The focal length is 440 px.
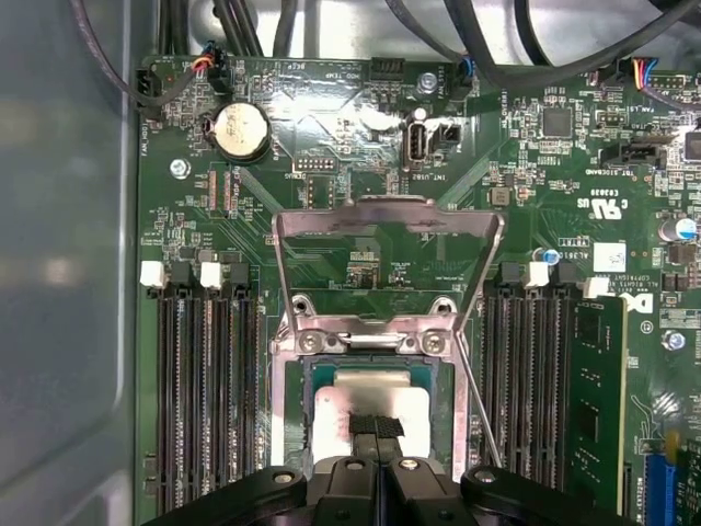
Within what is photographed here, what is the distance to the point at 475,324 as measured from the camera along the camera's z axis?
0.172 meters

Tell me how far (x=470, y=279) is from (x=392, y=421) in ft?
0.201

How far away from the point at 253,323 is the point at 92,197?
0.232ft

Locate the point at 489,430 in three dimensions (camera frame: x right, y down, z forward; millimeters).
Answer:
(56, 64, 171)

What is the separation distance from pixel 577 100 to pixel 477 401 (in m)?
0.127

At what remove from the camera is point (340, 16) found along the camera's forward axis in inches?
7.25

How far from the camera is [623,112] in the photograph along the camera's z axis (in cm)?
17.3

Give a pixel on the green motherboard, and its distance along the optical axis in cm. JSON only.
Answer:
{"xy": [362, 130], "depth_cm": 17.1}

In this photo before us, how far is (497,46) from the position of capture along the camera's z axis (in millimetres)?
185

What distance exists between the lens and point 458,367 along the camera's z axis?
0.170m

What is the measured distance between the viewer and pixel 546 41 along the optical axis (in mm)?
186

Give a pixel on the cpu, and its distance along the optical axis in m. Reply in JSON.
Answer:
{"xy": [334, 403], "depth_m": 0.163}

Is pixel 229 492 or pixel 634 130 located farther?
pixel 634 130

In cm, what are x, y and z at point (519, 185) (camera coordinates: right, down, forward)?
(6.8, -3.3, 17.3)

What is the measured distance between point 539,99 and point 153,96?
0.150m

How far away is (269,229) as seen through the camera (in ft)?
0.556

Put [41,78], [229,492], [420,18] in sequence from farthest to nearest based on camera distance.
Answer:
[420,18] → [41,78] → [229,492]

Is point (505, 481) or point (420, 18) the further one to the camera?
point (420, 18)

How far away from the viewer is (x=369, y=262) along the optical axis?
17.1 cm
